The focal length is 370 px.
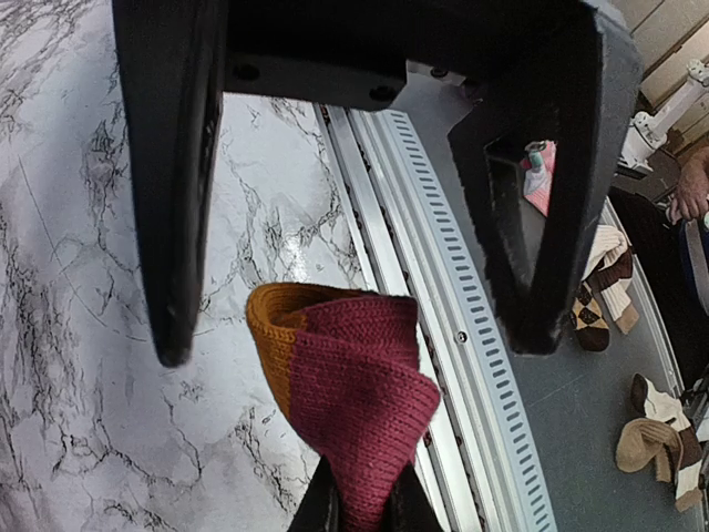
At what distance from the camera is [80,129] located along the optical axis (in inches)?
9.95

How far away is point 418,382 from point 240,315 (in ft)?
0.66

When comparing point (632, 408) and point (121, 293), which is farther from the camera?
point (632, 408)

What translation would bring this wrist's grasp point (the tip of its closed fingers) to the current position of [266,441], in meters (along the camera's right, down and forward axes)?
(-0.063, 0.056, 0.130)

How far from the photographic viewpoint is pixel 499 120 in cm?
9.5

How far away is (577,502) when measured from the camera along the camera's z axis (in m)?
0.29

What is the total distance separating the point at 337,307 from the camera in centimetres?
8.9

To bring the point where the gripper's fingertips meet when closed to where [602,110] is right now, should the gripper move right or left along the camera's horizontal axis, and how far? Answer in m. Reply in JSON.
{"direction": "right", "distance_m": 0.049}

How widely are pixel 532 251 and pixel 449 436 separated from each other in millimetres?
252

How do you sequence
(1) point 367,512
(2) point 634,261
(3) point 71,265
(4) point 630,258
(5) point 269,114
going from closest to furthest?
1. (1) point 367,512
2. (3) point 71,265
3. (5) point 269,114
4. (4) point 630,258
5. (2) point 634,261

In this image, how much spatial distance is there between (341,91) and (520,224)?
0.06 metres

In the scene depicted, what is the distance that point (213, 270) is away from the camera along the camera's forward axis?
0.26 m

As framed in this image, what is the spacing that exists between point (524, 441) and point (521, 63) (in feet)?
1.05

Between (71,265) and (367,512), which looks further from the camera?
(71,265)

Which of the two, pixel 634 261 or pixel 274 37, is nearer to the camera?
pixel 274 37

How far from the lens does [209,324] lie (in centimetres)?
24.0

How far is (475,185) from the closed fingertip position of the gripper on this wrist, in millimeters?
87

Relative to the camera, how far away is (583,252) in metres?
0.07

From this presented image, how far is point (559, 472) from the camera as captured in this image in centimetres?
30.2

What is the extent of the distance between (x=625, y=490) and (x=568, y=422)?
152 mm

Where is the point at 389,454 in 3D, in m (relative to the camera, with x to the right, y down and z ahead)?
(0.006, 0.038, 0.073)

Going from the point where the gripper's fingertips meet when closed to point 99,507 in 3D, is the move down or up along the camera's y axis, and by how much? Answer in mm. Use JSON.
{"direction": "down", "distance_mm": 90}

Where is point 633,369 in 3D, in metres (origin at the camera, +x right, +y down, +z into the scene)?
(0.382, 0.135, 0.420)

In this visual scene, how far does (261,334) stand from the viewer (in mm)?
88

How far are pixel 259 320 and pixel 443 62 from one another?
85 mm

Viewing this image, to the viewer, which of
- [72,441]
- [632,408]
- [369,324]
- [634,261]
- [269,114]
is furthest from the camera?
[634,261]

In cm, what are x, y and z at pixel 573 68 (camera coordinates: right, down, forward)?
(4.8, -4.6, 6.6)
